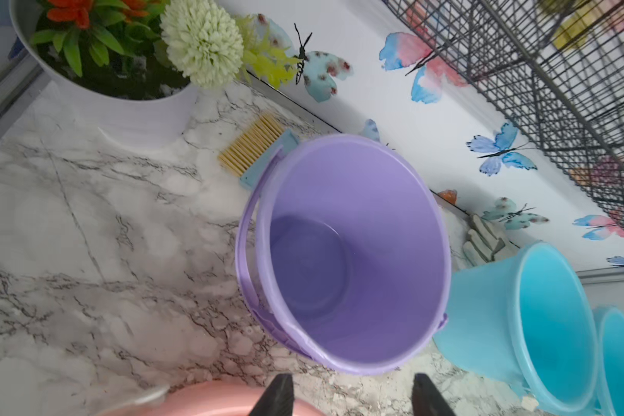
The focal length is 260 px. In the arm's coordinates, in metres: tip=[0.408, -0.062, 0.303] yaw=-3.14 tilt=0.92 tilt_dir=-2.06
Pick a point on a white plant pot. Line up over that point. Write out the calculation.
White plant pot: at (142, 124)
Spot straight below the gripper: (229, 344)
Offset right in the picture ~ -0.117 m
Offset up in the picture ~ 0.196 m
Picture right, in the arm's axes = (cos(yaw), sin(yaw)) = (cos(-3.14), sin(-3.14)) = (-1.000, -0.002)
Picture up, in the arm's axes = (-sin(yaw), cos(yaw)) = (0.002, -1.000)
Move = offset right * picture right + offset up * picture up = -0.117 * (-1.000, -0.002) + 0.196 * (0.002, -1.000) = (0.117, -0.196) m
Target = tip + move = (0.408, -0.062) + (0.117, -0.196) = (0.525, -0.258) m
Distance to move = sqrt(0.117**2 + (-0.196)**2) = 0.228 m
Lined up already (within 0.02 m)? 0.228 >= 0.02, so no
